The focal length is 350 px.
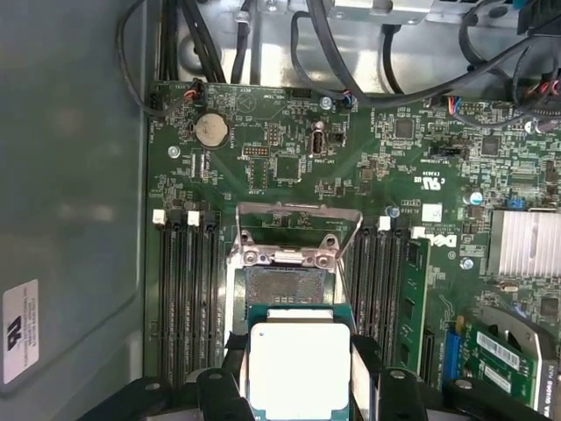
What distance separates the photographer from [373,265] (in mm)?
228

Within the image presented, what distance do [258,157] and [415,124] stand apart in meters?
0.104

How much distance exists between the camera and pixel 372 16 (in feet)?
0.481

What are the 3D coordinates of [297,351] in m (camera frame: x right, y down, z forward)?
(0.008, 0.057, 0.147)

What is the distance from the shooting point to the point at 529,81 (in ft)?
0.760

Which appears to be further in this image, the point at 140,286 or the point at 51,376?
the point at 140,286

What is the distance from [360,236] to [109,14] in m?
0.184

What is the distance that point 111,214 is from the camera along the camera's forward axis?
0.179m

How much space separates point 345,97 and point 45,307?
0.180 meters

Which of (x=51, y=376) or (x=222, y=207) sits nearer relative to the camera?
(x=51, y=376)

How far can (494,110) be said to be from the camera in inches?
8.91

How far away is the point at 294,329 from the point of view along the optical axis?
0.481ft

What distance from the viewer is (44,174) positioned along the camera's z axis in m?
0.119

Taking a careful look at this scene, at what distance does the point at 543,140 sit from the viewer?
22.9cm

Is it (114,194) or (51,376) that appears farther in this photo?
(114,194)

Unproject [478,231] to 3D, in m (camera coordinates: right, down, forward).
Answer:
(0.134, 0.011, 0.232)

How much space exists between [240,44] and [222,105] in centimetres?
4.8

